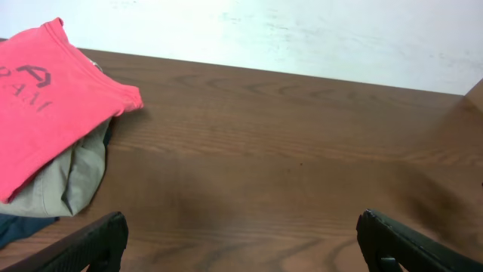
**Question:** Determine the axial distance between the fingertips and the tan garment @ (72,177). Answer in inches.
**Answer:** Approximately 9.2 in.

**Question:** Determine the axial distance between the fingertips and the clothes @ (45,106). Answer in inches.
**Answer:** Approximately 9.8 in.

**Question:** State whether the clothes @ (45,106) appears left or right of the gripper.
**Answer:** Left.

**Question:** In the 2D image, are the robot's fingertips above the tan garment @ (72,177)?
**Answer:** No.

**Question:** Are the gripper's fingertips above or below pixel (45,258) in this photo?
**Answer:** Above.

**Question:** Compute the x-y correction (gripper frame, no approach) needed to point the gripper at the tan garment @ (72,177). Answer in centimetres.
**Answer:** 26.2 cm to the left, 14.8 cm down.

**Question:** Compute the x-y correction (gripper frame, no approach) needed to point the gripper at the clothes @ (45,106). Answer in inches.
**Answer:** 10.8 in to the left, 1.5 in down.

